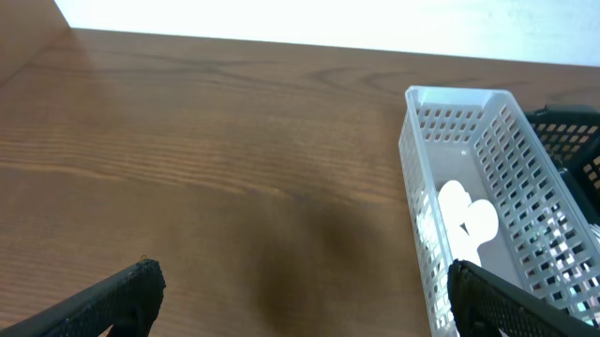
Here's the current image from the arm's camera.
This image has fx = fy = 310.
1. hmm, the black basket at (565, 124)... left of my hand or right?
From what I can see, right.
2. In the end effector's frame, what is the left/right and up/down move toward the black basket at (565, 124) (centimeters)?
Go 30.9cm right and 3.7cm down.
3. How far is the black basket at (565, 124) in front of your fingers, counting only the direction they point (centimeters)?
Roughly 27.0cm.
